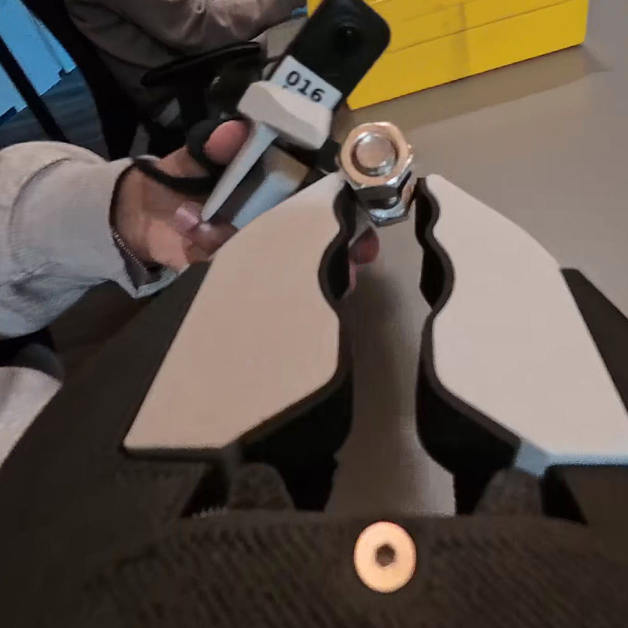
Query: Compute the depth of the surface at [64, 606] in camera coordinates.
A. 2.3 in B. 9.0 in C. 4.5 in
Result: A
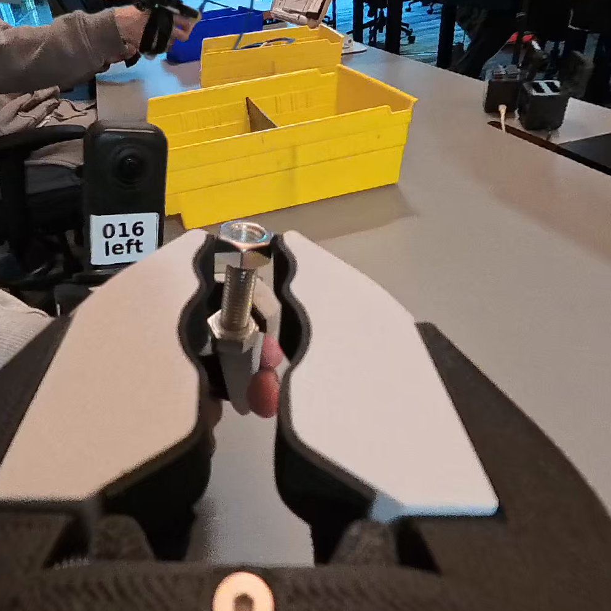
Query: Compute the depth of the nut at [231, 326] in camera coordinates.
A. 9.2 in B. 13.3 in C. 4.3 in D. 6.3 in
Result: D
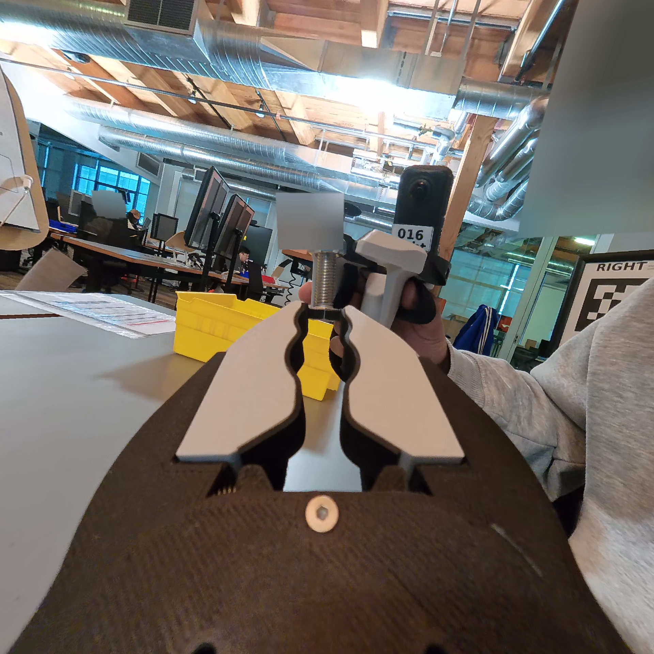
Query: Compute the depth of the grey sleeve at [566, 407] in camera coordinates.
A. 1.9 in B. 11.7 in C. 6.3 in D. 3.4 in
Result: B
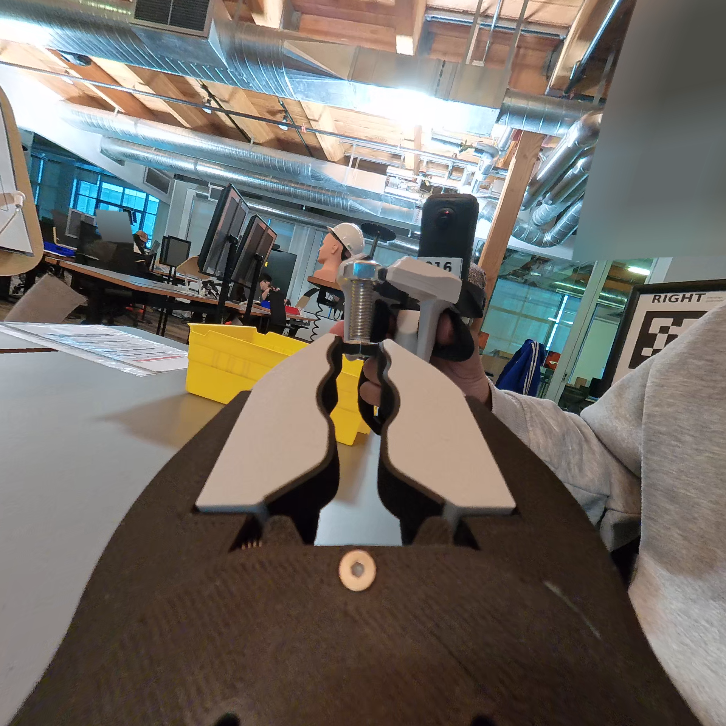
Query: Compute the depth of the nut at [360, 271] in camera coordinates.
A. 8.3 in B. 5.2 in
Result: B
